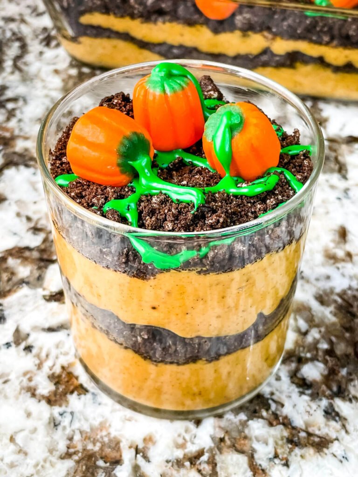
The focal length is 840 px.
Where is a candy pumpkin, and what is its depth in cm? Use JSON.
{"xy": [169, 106], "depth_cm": 26.3}
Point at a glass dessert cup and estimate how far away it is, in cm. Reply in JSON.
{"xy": [180, 280], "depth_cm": 23.7}
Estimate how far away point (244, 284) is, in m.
0.245
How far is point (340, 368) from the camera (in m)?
0.308
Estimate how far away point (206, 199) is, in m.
0.246
